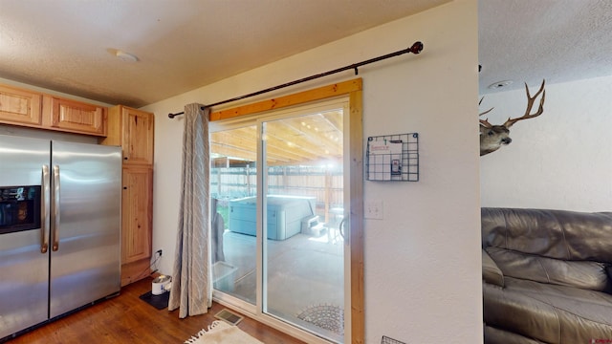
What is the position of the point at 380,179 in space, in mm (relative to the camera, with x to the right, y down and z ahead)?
(513, 50, 1412)

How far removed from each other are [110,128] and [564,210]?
17.5 feet

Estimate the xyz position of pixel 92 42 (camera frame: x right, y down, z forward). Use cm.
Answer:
(-166, -101, 158)

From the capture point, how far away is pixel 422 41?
4.32 feet

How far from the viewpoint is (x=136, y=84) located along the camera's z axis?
2320 mm

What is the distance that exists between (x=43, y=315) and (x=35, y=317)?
4cm

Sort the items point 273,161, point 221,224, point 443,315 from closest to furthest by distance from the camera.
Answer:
point 443,315 → point 273,161 → point 221,224

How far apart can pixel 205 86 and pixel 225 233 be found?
1.74 m

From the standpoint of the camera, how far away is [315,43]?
1618mm

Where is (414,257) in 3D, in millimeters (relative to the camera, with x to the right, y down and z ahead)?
(709, 559, 1334)

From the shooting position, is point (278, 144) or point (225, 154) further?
point (225, 154)

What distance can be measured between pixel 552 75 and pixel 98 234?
5.08 m

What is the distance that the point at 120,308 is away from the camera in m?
2.16

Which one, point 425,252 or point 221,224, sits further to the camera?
point 221,224

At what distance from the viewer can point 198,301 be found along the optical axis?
6.75 ft

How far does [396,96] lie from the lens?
4.57ft

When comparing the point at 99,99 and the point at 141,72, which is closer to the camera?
the point at 141,72

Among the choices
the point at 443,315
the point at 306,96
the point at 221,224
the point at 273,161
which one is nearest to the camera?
the point at 443,315

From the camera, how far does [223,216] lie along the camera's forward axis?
2.41 meters

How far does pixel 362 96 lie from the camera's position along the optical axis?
1.49 m

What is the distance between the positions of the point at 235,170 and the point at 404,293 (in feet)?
6.39

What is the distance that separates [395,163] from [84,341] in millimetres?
2894

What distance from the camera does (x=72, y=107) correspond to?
2.35 meters
